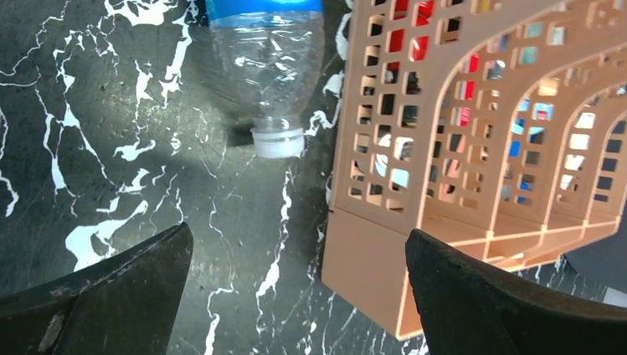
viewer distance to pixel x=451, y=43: 0.205 m
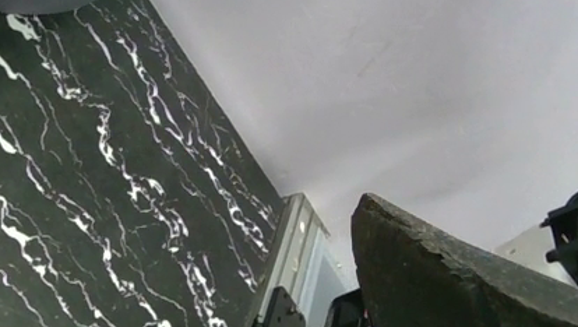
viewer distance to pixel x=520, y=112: 0.812 m
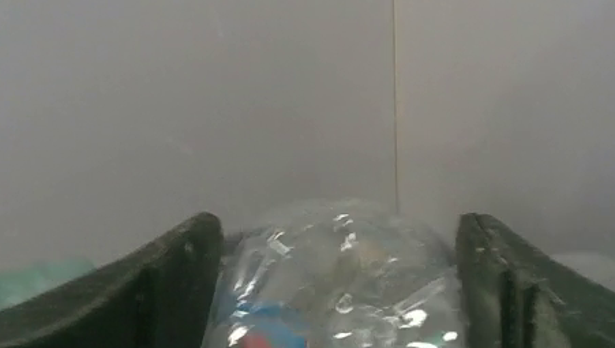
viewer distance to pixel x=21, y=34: 0.320 m
